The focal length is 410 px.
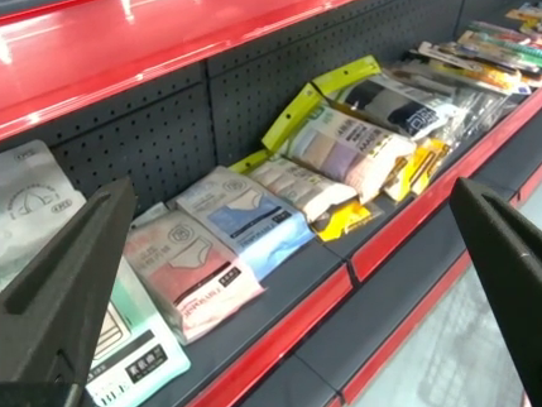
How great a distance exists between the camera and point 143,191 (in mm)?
687

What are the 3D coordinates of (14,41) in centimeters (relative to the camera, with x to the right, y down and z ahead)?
(-10.0, -6.3, 16.0)

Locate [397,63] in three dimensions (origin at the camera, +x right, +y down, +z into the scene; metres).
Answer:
(0.292, -0.323, 0.975)

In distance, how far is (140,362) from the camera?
458 millimetres

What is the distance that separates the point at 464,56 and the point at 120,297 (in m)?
0.96

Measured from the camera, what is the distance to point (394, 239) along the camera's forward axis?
669 millimetres

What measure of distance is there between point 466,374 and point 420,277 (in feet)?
0.85

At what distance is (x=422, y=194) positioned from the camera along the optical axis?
71.6cm

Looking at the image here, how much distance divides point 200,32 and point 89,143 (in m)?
0.44

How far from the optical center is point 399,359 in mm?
1048

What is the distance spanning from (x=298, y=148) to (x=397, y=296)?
49.8 cm

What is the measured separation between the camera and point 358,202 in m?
0.67

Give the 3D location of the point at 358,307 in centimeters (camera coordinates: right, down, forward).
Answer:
(20.9, 25.1, 100.3)

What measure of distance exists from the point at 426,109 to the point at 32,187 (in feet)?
2.00

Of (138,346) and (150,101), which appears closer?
(138,346)

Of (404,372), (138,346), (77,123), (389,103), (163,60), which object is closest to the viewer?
(163,60)

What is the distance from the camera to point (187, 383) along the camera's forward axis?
476 millimetres

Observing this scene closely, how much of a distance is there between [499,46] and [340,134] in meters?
0.70

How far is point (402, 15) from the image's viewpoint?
0.98 meters

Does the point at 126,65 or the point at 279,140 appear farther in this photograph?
the point at 279,140

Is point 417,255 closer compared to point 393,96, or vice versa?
point 393,96

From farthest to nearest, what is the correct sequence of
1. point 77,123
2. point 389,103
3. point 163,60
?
point 389,103 > point 77,123 > point 163,60

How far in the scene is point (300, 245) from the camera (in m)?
0.61
